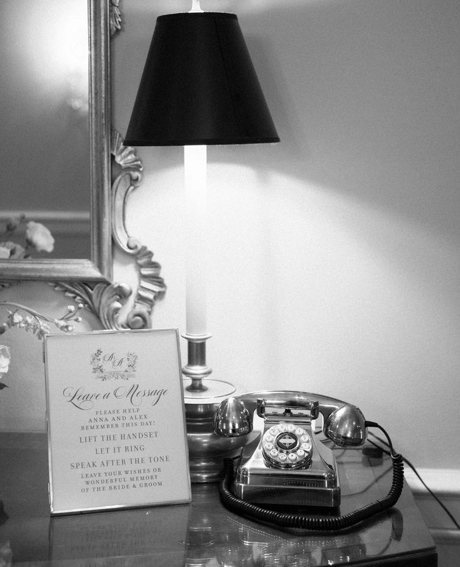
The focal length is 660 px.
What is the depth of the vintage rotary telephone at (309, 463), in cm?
112.1
